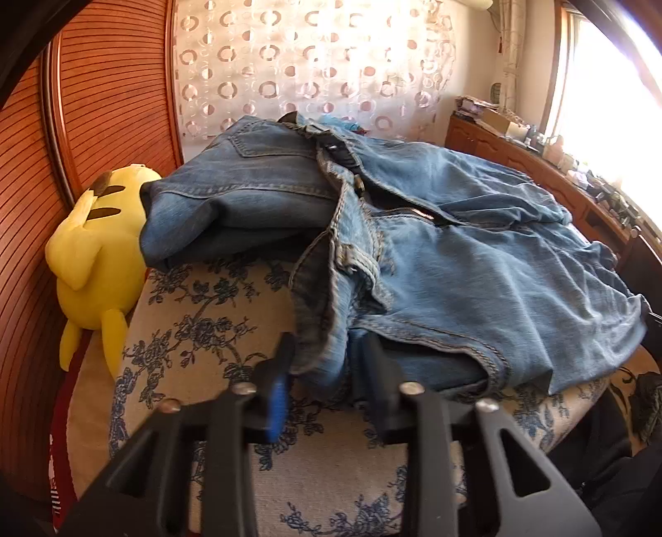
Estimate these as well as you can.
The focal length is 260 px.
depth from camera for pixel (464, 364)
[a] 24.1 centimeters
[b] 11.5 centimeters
[b] 11.5 centimeters
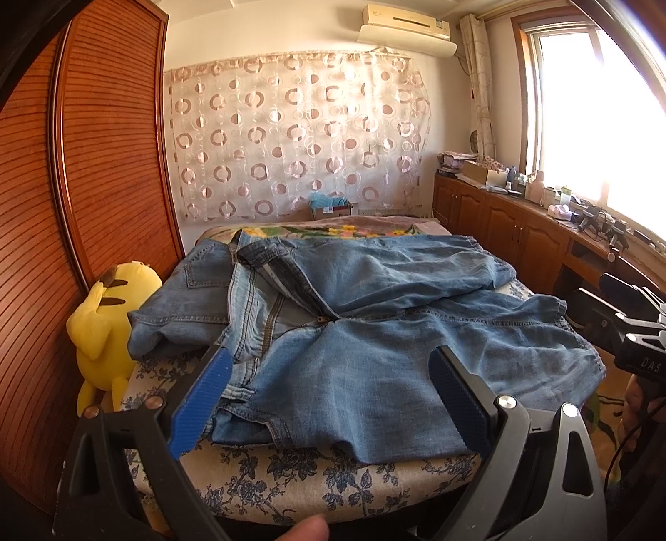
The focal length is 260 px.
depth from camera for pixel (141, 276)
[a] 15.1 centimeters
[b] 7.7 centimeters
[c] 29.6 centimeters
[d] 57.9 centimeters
[d] 57.9 centimeters
